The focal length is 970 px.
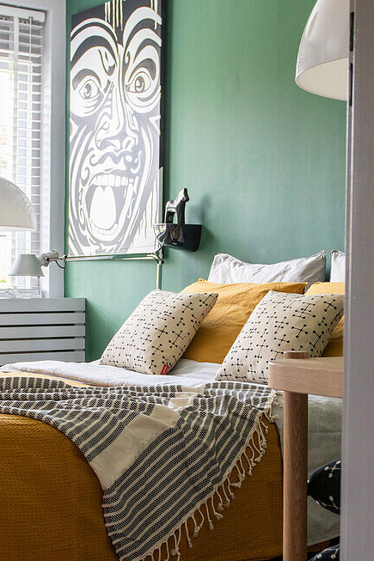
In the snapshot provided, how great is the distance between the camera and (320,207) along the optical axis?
4.10 meters

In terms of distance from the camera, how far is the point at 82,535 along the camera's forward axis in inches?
94.7

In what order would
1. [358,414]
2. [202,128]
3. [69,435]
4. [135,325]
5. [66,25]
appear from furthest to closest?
[66,25]
[202,128]
[135,325]
[69,435]
[358,414]

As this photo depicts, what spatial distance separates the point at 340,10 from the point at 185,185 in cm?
306

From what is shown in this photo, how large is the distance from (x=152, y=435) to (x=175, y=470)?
112 millimetres

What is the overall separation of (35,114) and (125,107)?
80 cm

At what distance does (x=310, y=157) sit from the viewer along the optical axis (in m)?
4.17

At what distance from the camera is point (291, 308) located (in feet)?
10.9

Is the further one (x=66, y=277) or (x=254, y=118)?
(x=66, y=277)

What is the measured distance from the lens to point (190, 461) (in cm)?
260

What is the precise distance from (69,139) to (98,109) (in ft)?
1.17

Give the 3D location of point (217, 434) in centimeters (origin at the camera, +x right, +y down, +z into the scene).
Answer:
(9, 43, 269)

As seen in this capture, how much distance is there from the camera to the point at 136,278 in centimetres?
523

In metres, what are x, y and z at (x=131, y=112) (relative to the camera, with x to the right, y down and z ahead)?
(-0.30, -0.89, 5.23)

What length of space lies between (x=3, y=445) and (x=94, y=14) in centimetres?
365

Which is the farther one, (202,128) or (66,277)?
(66,277)

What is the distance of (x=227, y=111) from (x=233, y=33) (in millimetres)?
359

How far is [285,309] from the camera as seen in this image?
332 cm

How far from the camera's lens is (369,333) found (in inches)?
43.9

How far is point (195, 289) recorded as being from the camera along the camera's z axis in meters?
4.21

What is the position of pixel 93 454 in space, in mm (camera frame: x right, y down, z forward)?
(-239, 443, 2447)

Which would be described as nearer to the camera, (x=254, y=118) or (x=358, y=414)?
(x=358, y=414)

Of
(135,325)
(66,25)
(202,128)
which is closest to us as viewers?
(135,325)
